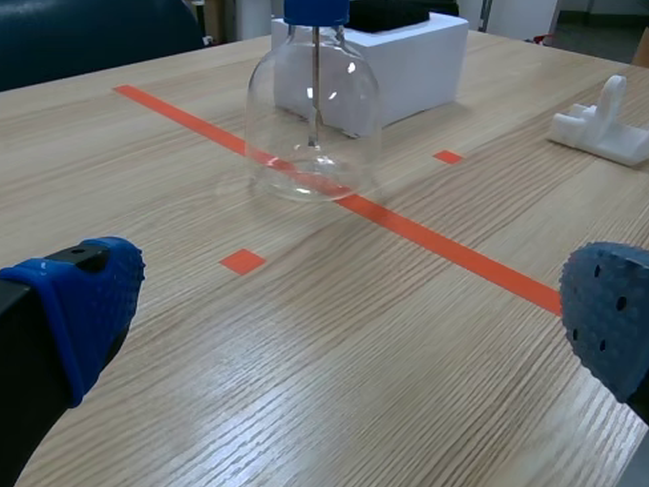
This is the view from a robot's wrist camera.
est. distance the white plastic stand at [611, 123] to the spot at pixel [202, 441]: 42 centimetres
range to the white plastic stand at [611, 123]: 45 centimetres
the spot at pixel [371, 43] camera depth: 44 centimetres
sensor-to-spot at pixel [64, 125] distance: 46 centimetres
